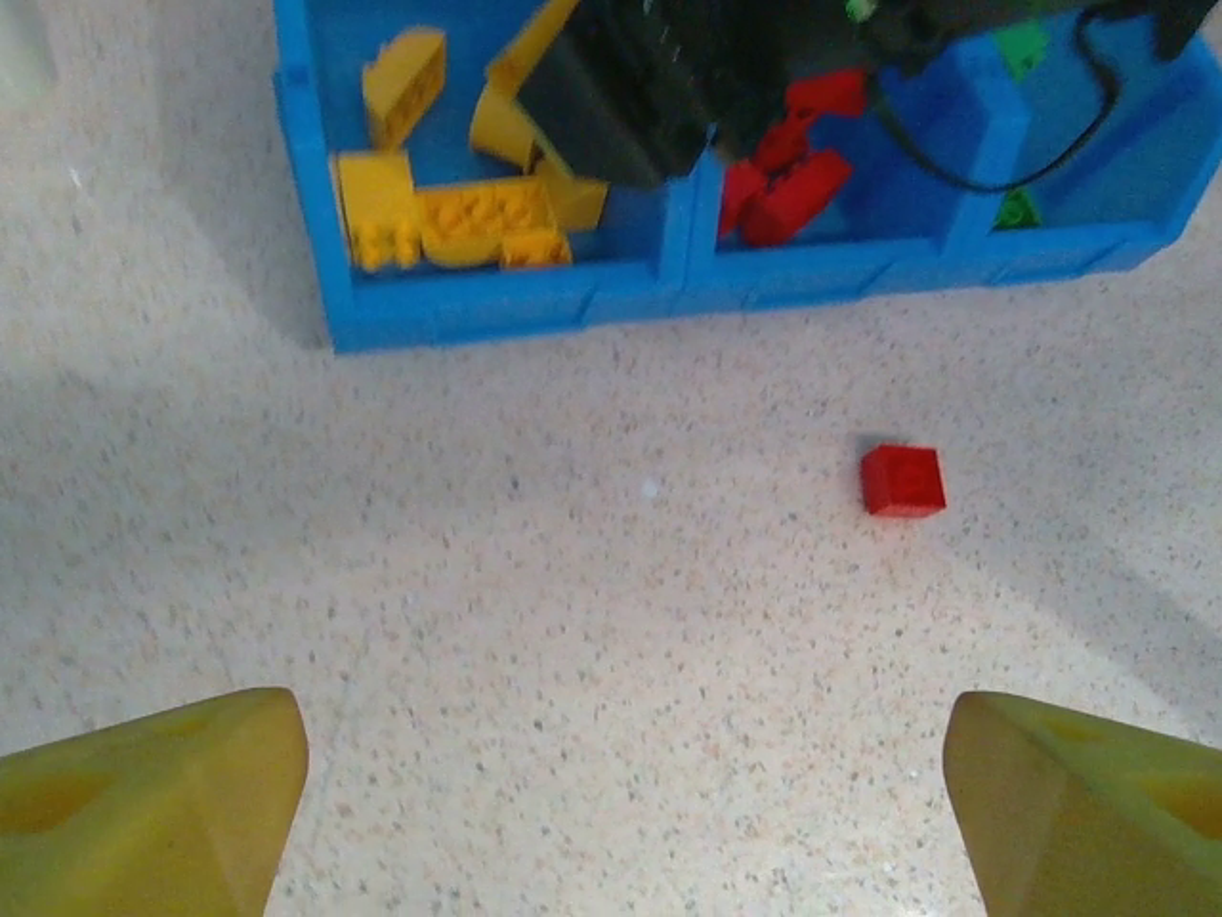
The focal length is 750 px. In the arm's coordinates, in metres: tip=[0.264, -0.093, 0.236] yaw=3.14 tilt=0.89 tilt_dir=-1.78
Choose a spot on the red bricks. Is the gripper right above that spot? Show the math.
Red bricks: pixel (787, 188)
Where the gripper would land: (483, 749)
Offset right in the picture ≈ 0.136 m
Offset up in the picture ≈ 0.276 m
Picture right, in the arm's axes = (cos(yaw), sin(yaw)) = (cos(3.14), sin(3.14)) = (-1.000, 0.002)
Picture up, in the arm's axes = (-sin(yaw), cos(yaw)) = (-0.002, -1.000)
Move = offset right × picture right + offset up × picture up = 0.136 × (-1.000, 0.002) + 0.276 × (-0.002, -1.000) = (-0.137, -0.276) m
Target = tip + move = (0.264, -0.093) + (-0.137, -0.276) = (0.127, -0.369) m
Length of the move = √((-0.137)² + (-0.276)²) = 0.308 m
Lined up (within 0.02 m)? 0.308 ≥ 0.02, so no
